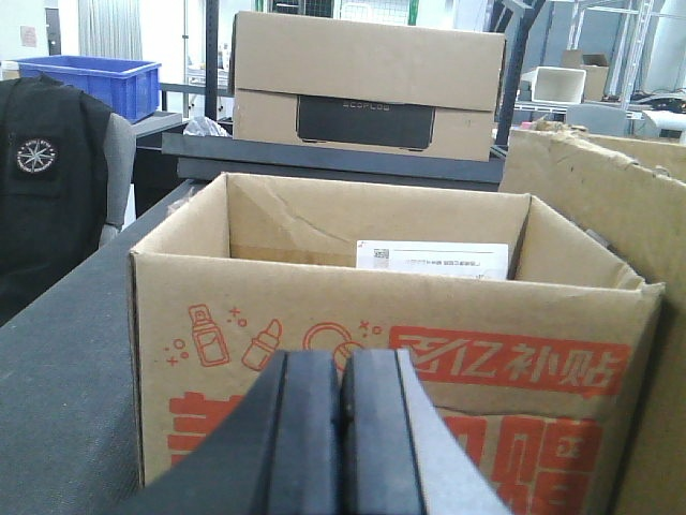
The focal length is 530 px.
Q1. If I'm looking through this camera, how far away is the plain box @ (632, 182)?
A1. 9.9 inches, roughly.

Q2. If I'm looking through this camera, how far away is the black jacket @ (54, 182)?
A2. 41.3 inches, roughly.

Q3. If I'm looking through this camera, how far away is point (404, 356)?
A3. 3.8 inches, roughly.

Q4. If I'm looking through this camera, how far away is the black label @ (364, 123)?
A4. 36.3 inches, roughly.

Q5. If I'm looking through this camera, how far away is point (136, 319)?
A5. 8.4 inches, roughly.

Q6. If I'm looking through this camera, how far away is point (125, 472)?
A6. 11.8 inches, roughly.

